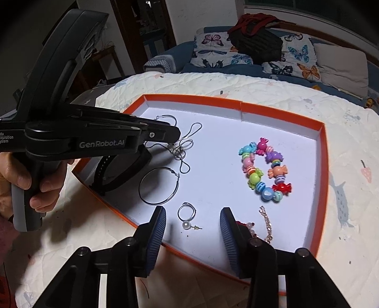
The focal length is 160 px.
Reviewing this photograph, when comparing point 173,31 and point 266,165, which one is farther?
point 173,31

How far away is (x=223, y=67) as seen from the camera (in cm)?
110.2

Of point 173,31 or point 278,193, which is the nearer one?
point 278,193

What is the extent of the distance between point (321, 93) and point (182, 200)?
1.026 feet

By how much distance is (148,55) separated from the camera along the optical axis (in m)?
2.20

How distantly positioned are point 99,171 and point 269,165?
0.624ft

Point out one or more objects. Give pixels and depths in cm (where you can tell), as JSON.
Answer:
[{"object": "thin silver necklace", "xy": [183, 148]}, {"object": "black wristband", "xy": [119, 169]}, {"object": "orange-rimmed white tray", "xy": [321, 154], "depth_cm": 12.3}, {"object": "chain", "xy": [267, 223]}, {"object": "colourful candy bracelet", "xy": [264, 168]}]

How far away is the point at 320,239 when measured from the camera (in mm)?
68

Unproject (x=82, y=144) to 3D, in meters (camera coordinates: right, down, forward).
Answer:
(-0.064, -0.007, 0.083)

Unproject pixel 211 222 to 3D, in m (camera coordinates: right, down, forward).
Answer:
(0.018, 0.054, 0.122)

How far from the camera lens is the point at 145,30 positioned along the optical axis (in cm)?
209.4

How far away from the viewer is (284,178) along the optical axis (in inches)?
4.85

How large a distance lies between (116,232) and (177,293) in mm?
82

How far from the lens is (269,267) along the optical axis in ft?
0.17

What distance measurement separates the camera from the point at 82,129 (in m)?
0.08

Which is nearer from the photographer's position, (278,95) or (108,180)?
(108,180)

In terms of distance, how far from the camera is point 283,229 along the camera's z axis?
10.2cm

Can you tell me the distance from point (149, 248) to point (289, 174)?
5.22 inches
